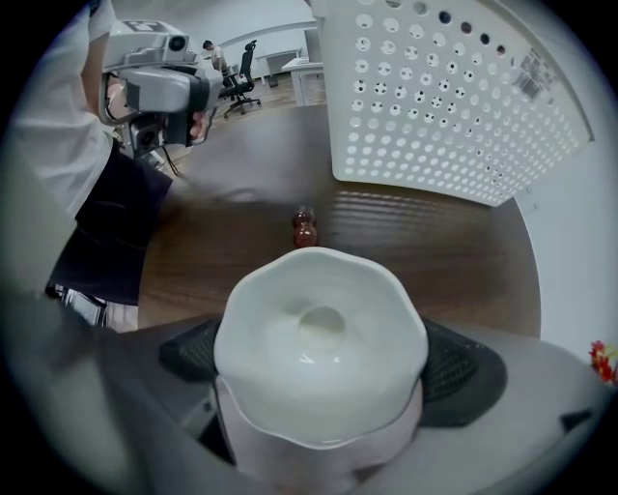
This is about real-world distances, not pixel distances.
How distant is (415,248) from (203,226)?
300 millimetres

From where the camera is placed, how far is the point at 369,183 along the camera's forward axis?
7.35 inches

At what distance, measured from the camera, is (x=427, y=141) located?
10.4 centimetres

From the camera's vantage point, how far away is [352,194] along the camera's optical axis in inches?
7.22

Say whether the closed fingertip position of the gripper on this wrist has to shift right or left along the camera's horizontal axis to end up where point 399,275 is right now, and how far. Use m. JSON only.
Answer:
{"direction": "right", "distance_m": 0.100}

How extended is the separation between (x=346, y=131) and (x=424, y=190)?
5.73 inches

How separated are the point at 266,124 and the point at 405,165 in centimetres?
30.8

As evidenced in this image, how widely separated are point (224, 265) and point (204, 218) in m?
0.095

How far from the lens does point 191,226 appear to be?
7.77 inches

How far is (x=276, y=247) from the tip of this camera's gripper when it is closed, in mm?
92

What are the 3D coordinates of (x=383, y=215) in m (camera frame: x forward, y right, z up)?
(0.170, 0.086, 0.039)

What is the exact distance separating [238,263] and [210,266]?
0.149 feet

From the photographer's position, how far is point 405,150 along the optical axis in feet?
0.402

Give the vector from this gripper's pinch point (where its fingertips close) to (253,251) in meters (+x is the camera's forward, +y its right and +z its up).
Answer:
(0.066, -0.070, 0.046)

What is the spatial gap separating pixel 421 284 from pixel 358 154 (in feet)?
0.531

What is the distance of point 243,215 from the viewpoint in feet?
0.626

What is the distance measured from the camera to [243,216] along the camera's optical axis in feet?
0.625

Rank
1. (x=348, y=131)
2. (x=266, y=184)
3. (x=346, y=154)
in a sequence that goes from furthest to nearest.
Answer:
(x=266, y=184)
(x=346, y=154)
(x=348, y=131)

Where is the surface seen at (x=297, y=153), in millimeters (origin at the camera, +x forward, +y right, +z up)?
(219, -29, 156)

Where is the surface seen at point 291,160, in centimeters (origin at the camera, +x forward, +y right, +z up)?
(21.4, -3.9, 13.8)

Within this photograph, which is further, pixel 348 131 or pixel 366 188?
pixel 366 188

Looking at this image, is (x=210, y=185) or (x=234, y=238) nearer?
(x=234, y=238)

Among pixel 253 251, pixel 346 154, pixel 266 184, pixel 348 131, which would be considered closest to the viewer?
pixel 348 131

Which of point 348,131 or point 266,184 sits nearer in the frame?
point 348,131

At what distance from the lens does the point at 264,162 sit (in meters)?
0.220

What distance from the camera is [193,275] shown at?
0.172 metres
